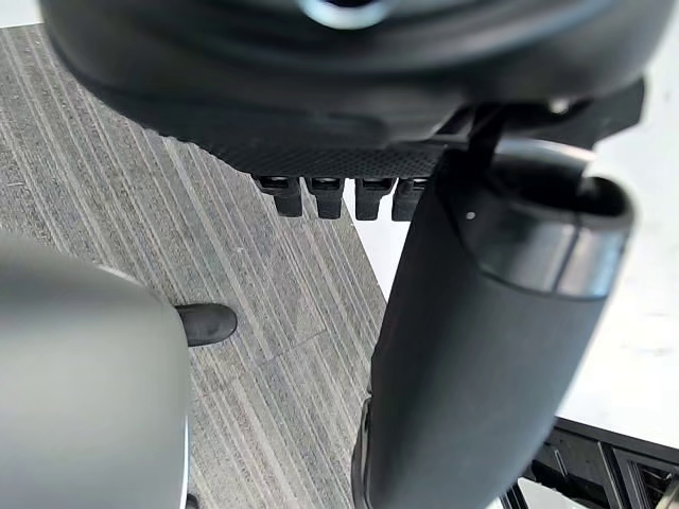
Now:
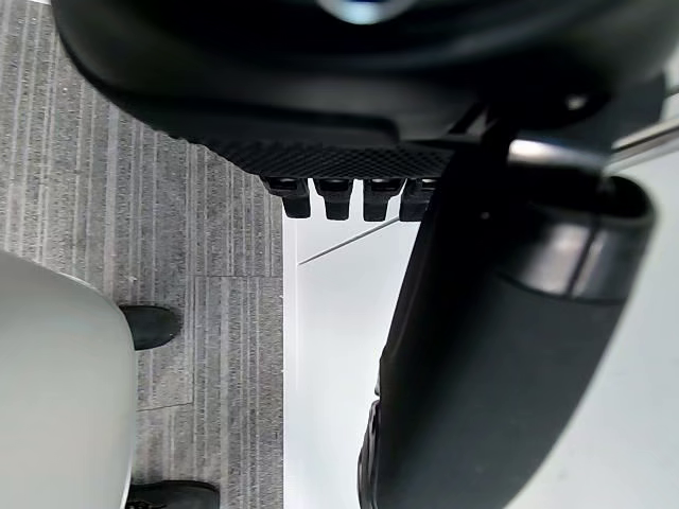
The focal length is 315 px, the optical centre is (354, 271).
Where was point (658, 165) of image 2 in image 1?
out of view
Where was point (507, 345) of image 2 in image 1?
on the gripper
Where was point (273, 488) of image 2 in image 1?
hidden
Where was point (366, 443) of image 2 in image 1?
on the gripper
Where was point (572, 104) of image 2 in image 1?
on the gripper
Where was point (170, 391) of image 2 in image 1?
[312, 322]
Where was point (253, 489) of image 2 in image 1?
hidden
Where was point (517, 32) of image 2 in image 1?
on the gripper
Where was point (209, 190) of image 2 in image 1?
hidden
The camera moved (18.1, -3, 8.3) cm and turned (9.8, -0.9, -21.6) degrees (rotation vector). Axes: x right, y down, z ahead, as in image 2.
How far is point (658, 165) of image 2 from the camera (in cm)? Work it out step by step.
Match in image 1: out of view, so can't triangulate
Depth by eye: about 10.6 cm
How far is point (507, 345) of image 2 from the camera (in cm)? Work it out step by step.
Match in image 1: it moves with the camera, so can't triangulate
Depth by eye: about 4.3 cm
